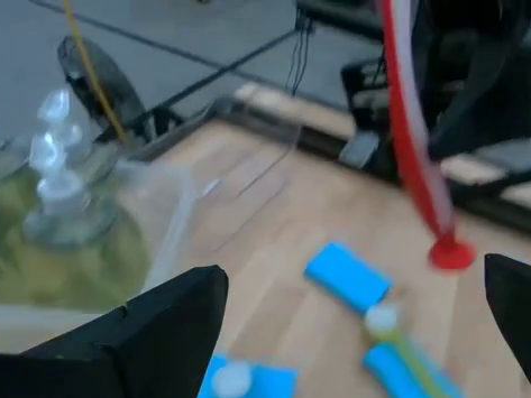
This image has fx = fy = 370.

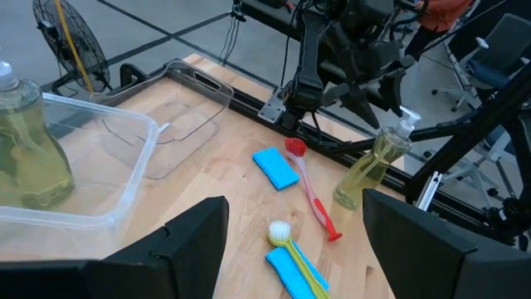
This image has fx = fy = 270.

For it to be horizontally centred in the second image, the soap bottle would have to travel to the left.
